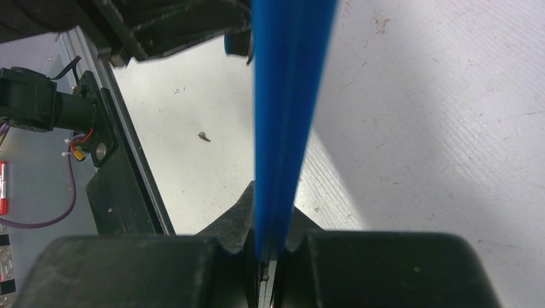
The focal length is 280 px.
Operator: Between the spot at pixel column 308, row 208 and the spot at pixel column 531, row 24, how far is it? In cm, please. Round it. Return JSON.
Robot: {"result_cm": 23}
Operator: Depth of the spot at pixel column 502, row 88 from the viewer? In cm, please. Round it. Return JSON.
Robot: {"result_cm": 21}
Operator: which is deeper the spot at pixel column 360, row 51 or the spot at pixel column 119, row 116
Return JSON.
Robot: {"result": "spot at pixel column 119, row 116"}
Operator: Quick one: depth of the spot at pixel column 402, row 128? In cm, please. Round it. Return JSON.
Robot: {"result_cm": 24}
Operator: Need depth of the spot at pixel column 493, row 172 from the camera. In cm, please. Round it. Return JSON.
Robot: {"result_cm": 21}
Operator: If you stretched a string from the spot at pixel column 119, row 116 straight to the spot at pixel column 502, row 88, how long would it be? In cm, please. Round it. Return JSON.
Robot: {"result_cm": 52}
Operator: How far away does the spot at pixel column 531, row 24 sit from the point where this was shot? In cm, please. Round it. Return JSON.
Robot: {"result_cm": 20}
Operator: The spot at pixel column 308, row 208 is how far from the camera? In cm, please. Round it. Return JSON.
Robot: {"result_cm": 28}
